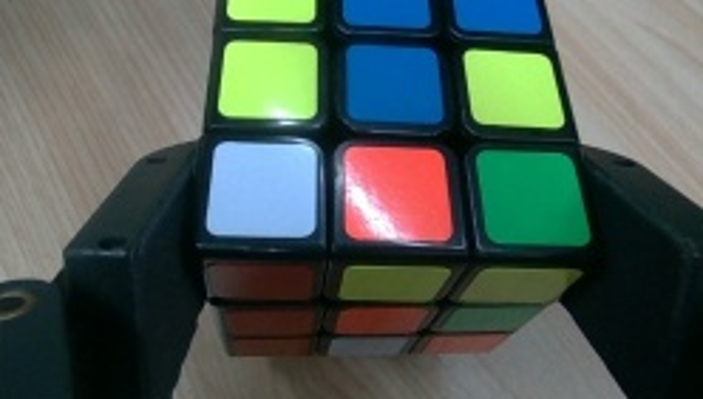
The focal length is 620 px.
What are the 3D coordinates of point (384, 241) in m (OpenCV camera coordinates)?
(0.004, 0.005, 0.073)

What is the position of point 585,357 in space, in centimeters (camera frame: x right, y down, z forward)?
(5.7, 3.9, 15.7)

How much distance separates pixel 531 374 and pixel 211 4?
138mm

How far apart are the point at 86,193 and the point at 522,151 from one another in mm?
117

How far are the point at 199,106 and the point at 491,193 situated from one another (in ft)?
0.37

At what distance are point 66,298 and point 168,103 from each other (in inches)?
4.60

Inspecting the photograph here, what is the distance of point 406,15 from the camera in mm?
88

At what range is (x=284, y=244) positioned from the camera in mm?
71

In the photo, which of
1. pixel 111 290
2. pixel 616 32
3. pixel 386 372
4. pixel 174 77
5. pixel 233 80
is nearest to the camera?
pixel 111 290

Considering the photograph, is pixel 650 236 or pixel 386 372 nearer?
pixel 650 236

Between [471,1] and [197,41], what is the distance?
110 millimetres

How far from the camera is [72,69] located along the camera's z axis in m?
0.17

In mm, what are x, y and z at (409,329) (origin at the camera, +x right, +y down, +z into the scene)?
(9, 20, 97)

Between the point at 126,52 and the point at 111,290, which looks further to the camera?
the point at 126,52

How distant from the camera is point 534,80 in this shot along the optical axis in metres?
0.09

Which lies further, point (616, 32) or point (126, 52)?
point (616, 32)

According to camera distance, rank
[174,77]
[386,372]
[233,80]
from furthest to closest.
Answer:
1. [174,77]
2. [386,372]
3. [233,80]

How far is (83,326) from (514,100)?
5.9 cm

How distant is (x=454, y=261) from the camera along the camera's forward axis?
0.07m

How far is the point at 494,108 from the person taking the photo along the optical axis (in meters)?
0.08

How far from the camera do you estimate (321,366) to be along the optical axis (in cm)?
14.7

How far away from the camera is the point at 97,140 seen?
0.16m

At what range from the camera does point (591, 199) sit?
80mm
